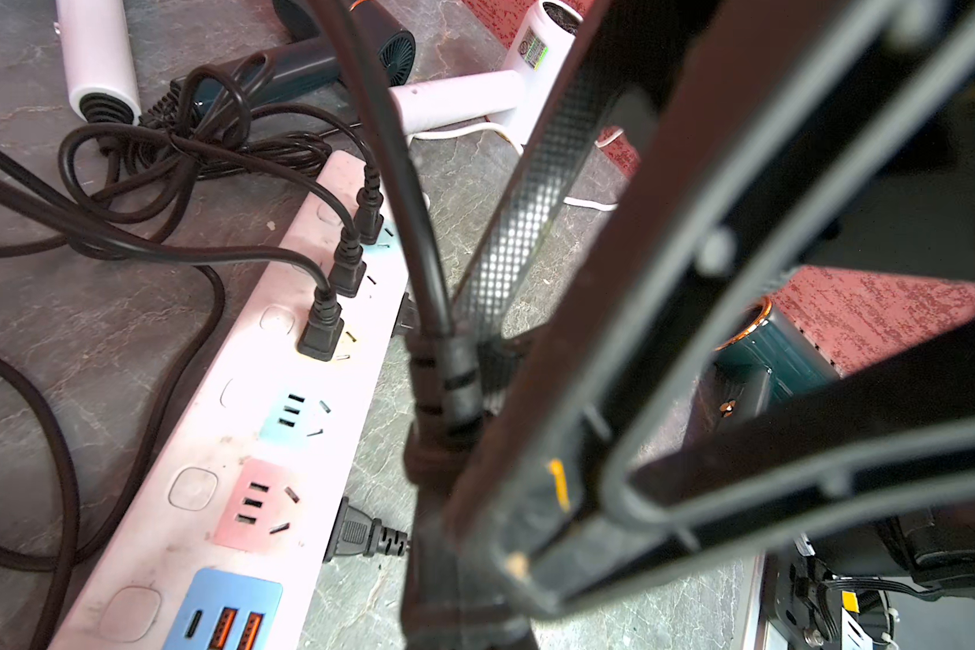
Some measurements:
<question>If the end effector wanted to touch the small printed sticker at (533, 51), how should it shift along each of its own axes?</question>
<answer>Right 62 mm, then up 149 mm, then forward 392 mm.</answer>
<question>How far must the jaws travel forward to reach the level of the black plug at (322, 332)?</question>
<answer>121 mm.</answer>
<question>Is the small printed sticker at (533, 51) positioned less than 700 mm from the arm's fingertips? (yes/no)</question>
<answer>Yes.</answer>
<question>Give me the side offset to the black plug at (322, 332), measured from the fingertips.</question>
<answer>Left 78 mm.</answer>
